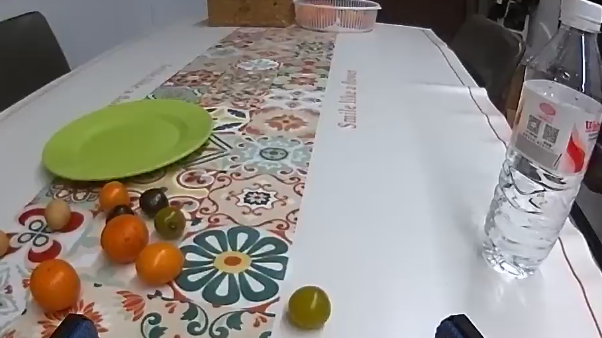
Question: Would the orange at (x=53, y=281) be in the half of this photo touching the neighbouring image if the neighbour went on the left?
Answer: yes

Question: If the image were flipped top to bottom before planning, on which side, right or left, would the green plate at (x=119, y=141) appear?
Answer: left

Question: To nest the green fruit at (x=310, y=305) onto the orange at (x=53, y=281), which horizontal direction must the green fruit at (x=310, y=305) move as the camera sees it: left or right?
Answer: left

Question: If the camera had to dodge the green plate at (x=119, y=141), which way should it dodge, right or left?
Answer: right

